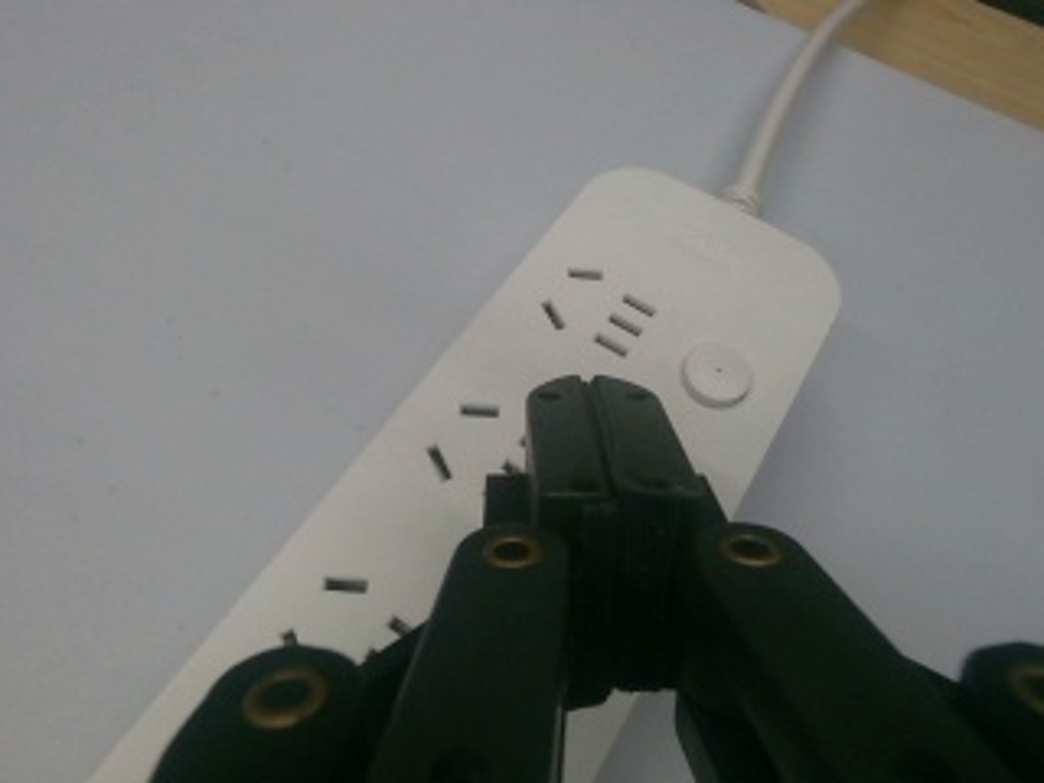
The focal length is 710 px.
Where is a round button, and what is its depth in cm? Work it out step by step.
Location: (719, 373)
Edge pixels: (683, 375), (752, 375)
Size in pixels = 752 - 683 = 69 px
Real size: about 1.5 cm
Distance = focal length * real size / size in pixels = 710 * 1.5 / 69 = 15.4 cm
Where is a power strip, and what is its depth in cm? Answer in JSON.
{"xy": [663, 295], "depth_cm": 16.1}
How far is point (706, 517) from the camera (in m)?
0.08
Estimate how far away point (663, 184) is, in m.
0.18
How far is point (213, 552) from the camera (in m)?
0.16
